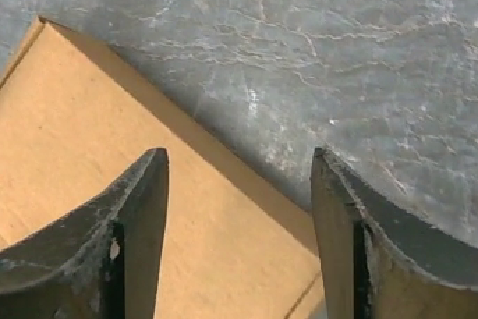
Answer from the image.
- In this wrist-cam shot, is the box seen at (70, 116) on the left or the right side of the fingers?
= left
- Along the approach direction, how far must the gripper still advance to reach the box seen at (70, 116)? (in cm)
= 6.9
